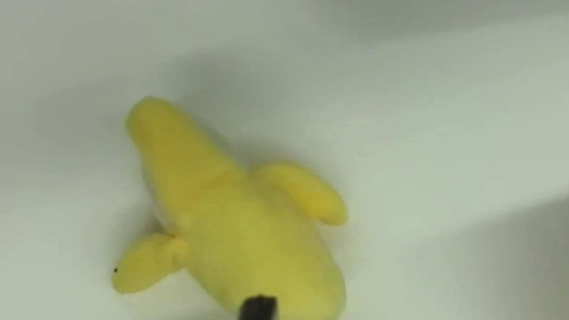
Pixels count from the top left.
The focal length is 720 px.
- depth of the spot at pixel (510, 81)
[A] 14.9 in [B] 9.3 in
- [A]
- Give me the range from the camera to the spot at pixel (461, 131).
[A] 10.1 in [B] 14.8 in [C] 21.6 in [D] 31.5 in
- [B]
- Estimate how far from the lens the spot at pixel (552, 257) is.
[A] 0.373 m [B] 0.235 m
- [A]
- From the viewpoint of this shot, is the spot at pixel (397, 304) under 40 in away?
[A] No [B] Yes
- [B]
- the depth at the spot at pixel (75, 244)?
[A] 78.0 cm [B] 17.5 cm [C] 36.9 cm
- [C]
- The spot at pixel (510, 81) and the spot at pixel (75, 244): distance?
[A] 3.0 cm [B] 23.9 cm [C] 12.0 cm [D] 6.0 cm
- [B]
